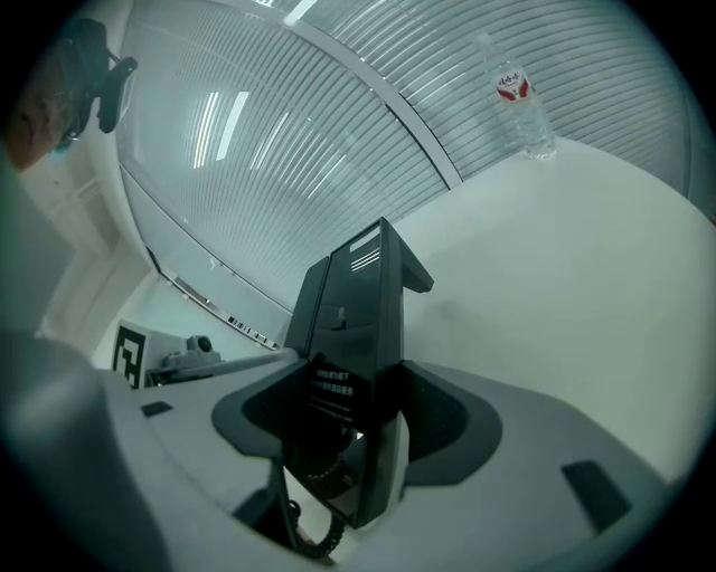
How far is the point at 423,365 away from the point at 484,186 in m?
0.362

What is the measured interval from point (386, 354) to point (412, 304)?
0.154 m

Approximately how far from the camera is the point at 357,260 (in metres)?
0.130

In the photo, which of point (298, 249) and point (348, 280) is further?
point (298, 249)

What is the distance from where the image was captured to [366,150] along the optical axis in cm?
35.4

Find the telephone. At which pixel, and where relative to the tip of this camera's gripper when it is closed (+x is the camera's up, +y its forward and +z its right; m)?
(347, 317), offset (0.028, 0.010, -0.001)

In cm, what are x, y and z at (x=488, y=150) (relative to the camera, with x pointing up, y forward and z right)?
(29.7, 26.3, 29.2)

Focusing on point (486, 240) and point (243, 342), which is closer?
point (486, 240)

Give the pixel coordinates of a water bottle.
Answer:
(524, 96)

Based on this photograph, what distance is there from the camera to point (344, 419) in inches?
3.60

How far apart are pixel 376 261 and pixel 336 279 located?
3.8cm

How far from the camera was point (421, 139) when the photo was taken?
28.0 cm

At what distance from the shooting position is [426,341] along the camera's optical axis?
0.616 ft

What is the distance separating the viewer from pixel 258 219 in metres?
0.581

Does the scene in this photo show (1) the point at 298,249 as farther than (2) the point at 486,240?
Yes

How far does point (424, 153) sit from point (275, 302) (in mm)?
1085

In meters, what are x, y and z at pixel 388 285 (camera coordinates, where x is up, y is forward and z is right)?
(-0.002, 0.115, 0.021)

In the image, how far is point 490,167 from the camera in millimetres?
276

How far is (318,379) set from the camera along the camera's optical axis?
0.364 feet
